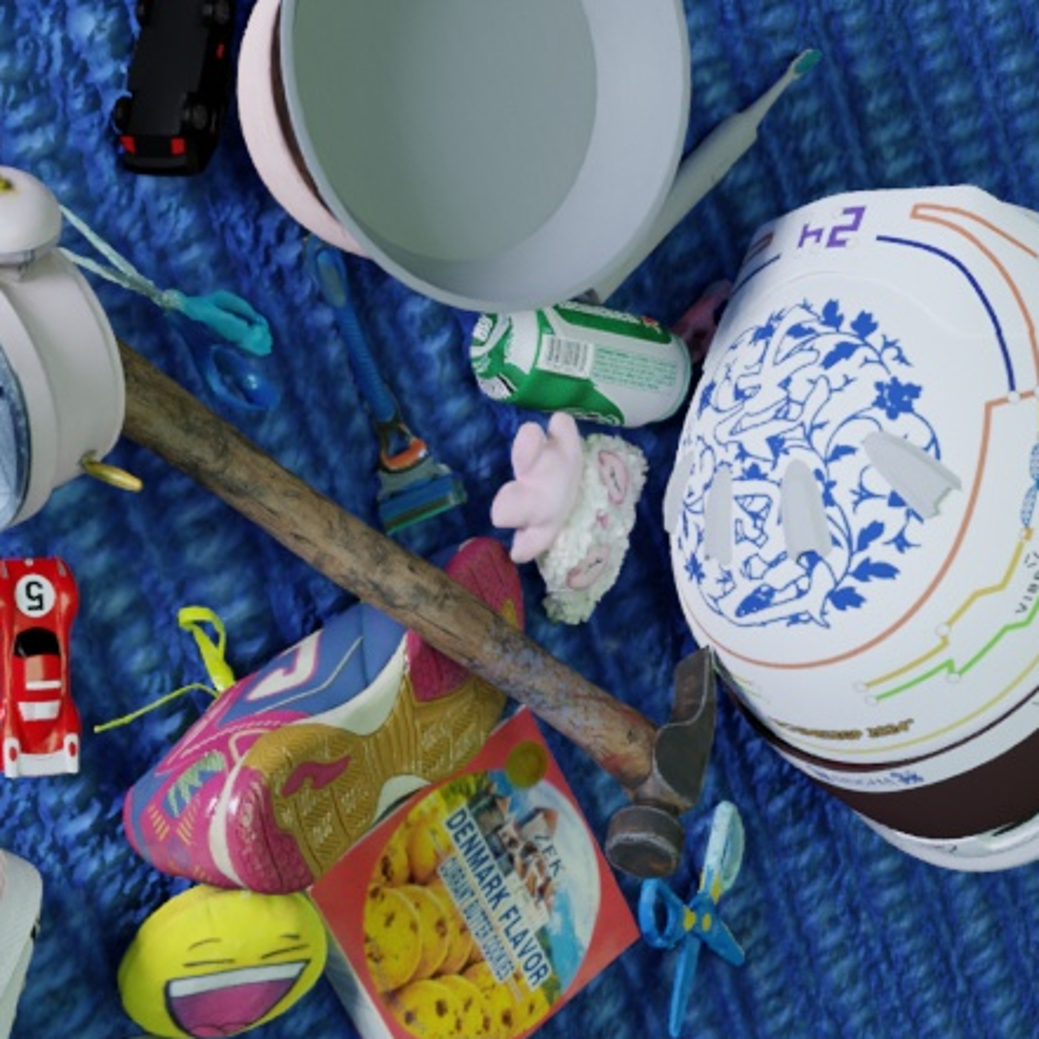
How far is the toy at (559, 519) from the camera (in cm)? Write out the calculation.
Edge pixels: (613, 435), (553, 621)
Real span parallel to the image plane ≈ 9.2 cm
Apparent span = √((613 - 553)² + (621 - 435)²) = 195 px
Focal length ≈ 2160 px
Depth = focal length · real span / apparent span = 2160 · 9.2 / 195 = 101.9 cm
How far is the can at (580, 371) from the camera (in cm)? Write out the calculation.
Edge pixels: (470, 336), (692, 378)
Real span parallel to the image plane ≈ 10.6 cm
Apparent span = √((692 - 470)² + (378 - 336)²) = 226 px
Depth = focal length · real span / apparent span = 2160 · 10.6 / 226 = 101.3 cm
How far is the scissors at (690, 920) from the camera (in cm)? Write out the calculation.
Edge pixels: (731, 801), (672, 1038)
Real span parallel to the image plane ≈ 12.5 cm
Apparent span = √((731 - 672)² + (1038 - 801)²) = 244 px
Depth = focal length · real span / apparent span = 2160 · 12.5 / 244 = 110.7 cm
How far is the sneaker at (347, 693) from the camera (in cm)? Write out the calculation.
Edge pixels: (144, 860), (516, 566)
Real span parallel to the image plane ≈ 21.0 cm
Apparent span = √((516 - 144)² + (860 - 566)²) = 474 px
Depth = focal length · real span / apparent span = 2160 · 21.0 / 474 = 95.7 cm
